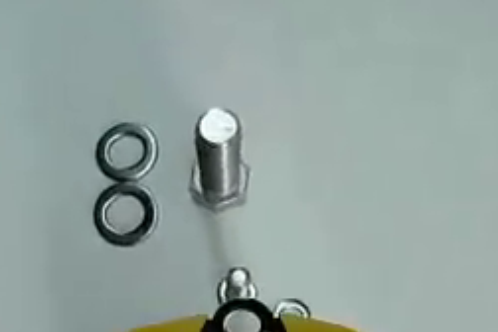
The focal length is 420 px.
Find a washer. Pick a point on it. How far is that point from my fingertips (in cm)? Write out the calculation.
Where the fingertips would meet: at (262, 308), depth ≈ 12.8 cm
Washer: at (127, 129), depth ≈ 24.3 cm
Forward = object depth − fingertip depth = 24.3 − 12.8 = 11.5 cm
Right of the fingertips ≈ -7.1 cm
Down from the fingertips ≈ -6.0 cm
Total distance = √(forward² + right² + down²) = √(11.5² + (-7.1)² + (-6.0)²) = 14.8 cm
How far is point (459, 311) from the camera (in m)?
0.193
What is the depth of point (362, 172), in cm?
23.2
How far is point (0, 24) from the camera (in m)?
0.290
